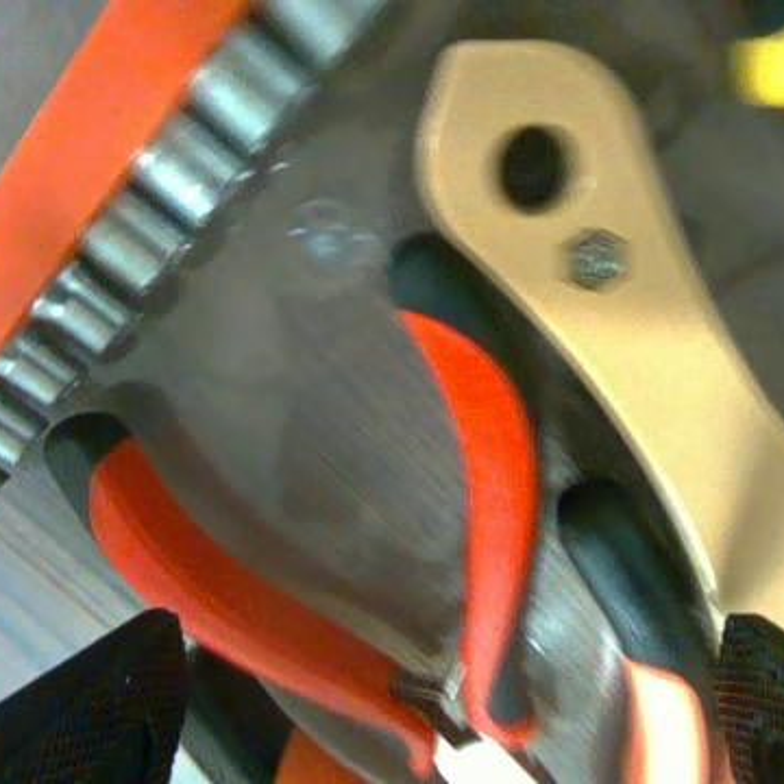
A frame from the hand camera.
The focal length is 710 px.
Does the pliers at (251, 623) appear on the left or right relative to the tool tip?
left

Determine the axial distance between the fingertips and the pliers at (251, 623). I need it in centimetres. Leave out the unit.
1.4

